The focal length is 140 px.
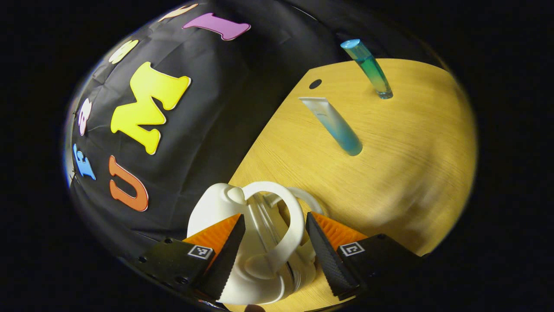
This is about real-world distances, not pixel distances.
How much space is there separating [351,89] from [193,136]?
0.534 metres

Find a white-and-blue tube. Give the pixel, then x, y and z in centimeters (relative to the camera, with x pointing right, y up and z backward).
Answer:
(333,125), at (7.1, 4.6, -15.7)

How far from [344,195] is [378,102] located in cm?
21.7

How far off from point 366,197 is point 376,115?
0.546ft

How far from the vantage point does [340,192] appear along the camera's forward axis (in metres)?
0.195

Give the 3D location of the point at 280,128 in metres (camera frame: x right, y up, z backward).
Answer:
(0.014, 0.105, -0.427)

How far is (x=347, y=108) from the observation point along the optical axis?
0.259 meters

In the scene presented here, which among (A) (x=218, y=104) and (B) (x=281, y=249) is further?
(A) (x=218, y=104)

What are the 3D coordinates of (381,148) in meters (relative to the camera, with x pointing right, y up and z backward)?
(0.164, 0.018, -0.171)

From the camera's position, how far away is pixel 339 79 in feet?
1.041

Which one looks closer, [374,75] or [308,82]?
[374,75]

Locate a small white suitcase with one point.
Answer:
(217, 208)

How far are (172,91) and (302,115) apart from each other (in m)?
0.472

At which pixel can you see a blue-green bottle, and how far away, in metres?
(368, 69), 0.149 metres

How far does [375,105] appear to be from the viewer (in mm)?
203

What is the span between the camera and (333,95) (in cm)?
30.9

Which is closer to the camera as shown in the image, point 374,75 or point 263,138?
point 374,75

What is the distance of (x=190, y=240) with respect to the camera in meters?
0.073

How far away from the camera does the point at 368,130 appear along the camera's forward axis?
0.658 feet

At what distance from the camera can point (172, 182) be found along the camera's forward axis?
1.547ft

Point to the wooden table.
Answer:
[411, 151]
